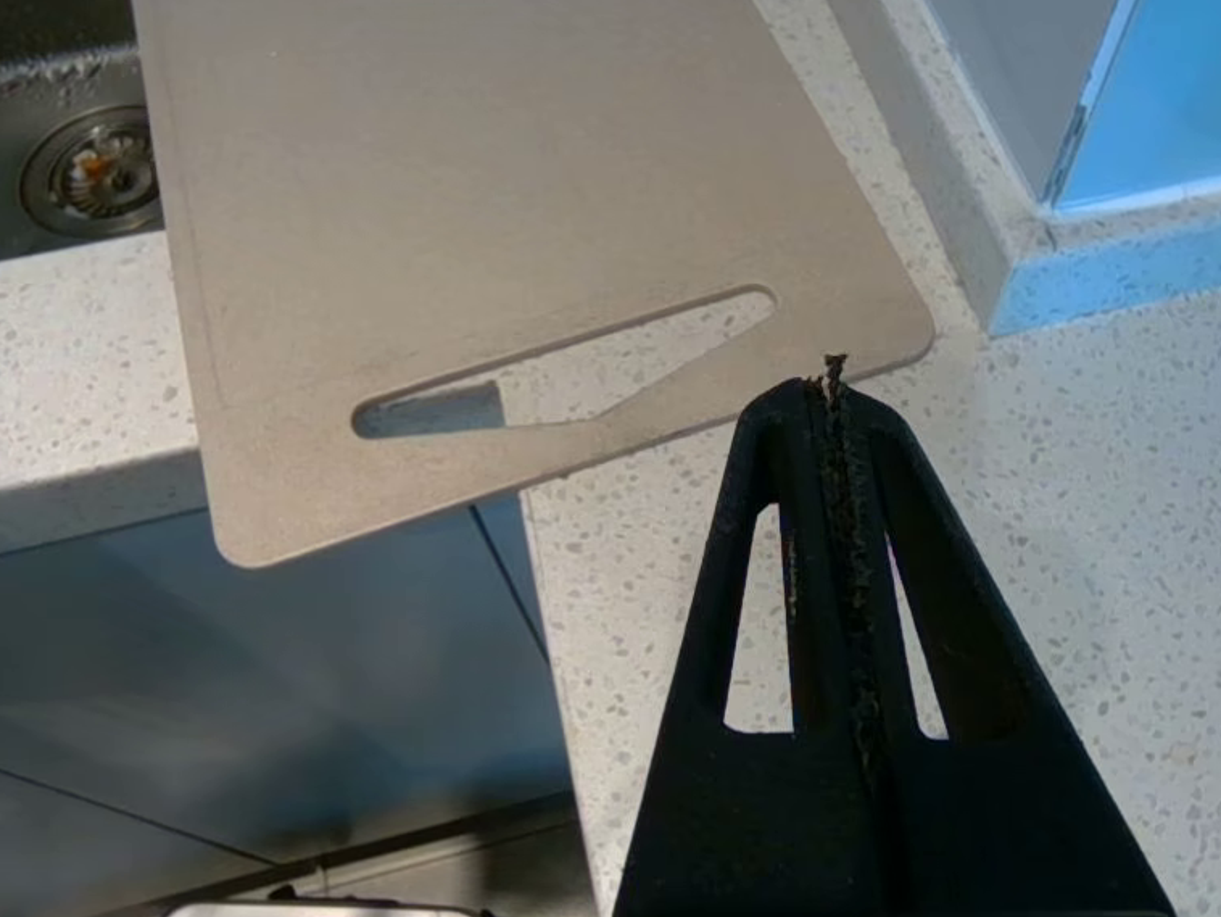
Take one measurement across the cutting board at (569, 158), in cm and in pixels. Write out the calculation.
Actual size ≈ 25.4 cm
Edge pixels: (168, 223), (819, 119)
Size in pixels = sqrt((819 - 168)^2 + (223 - 119)^2) = 659 px
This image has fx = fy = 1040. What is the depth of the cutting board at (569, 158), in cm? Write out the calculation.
Depth = focal length * actual size / size in pixels = 1040 * 25.4 / 659 = 40.1 cm
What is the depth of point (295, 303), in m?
0.372
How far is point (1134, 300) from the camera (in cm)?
37.2
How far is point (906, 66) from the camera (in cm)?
37.5
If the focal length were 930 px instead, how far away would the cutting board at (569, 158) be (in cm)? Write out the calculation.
Depth = focal length * actual size / size in pixels = 930 * 25.4 / 659 = 35.8 cm
